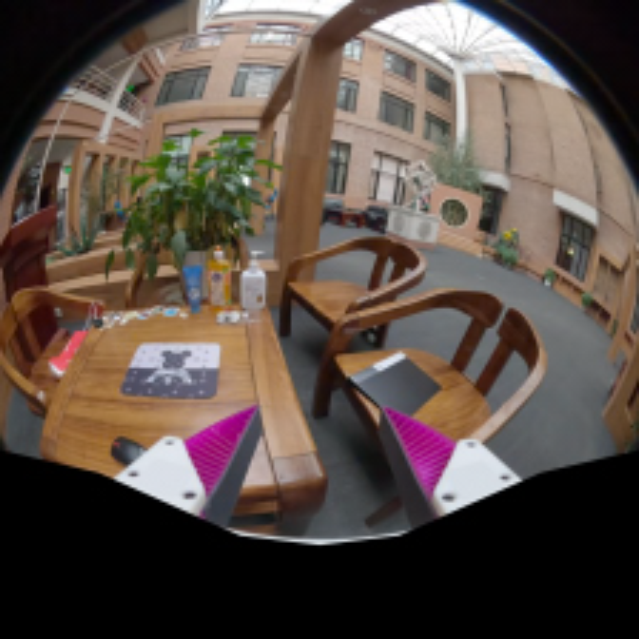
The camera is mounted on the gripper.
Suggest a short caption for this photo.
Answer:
Wooden furniture in a glass-roofed atrium
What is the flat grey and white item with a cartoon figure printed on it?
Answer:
It is a mat with a cartoon bear design.
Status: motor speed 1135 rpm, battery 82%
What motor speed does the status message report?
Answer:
1135 rpm
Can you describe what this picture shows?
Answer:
A fisheye view from behind two gripper fingers shows a wooden table with bottles and a leafy plant, wooden armchairs, and a large brick-walled indoor courtyard.
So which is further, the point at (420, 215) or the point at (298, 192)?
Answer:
the point at (420, 215)
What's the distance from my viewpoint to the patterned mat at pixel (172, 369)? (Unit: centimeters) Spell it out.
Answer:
fifty-three centimetres
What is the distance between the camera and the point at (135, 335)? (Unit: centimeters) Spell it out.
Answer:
sixty-one centimetres
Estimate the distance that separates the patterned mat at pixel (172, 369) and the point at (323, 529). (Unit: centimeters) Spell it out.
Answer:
seventy-nine centimetres
